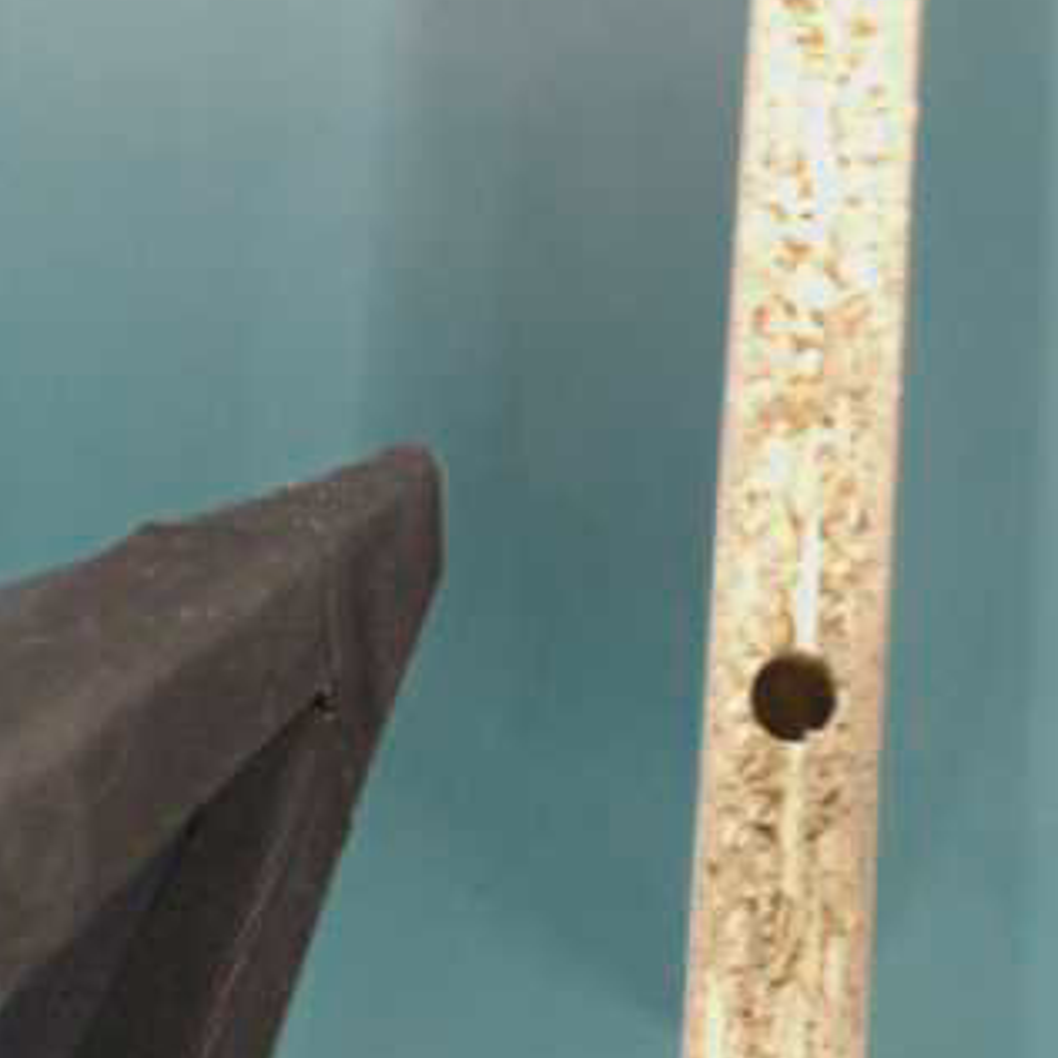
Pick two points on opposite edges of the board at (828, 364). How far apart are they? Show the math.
Actual span ≈ 1.5 cm
Edge pixels: (729, 359), (903, 369)
Span in the image = √((903 - 729)² + (369 - 359)²) = 174 px
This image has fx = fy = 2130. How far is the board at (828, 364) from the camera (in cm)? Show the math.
Distance from the camera = focal length × actual span / span in the image = 2130 × 1.5 / 174 = 18.4 cm
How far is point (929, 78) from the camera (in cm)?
24.2
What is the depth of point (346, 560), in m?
0.14
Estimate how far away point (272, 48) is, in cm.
24.0
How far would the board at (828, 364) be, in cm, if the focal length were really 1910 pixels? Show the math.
Distance from the camera = focal length × actual span / span in the image = 1910 × 1.5 / 174 = 16.5 cm
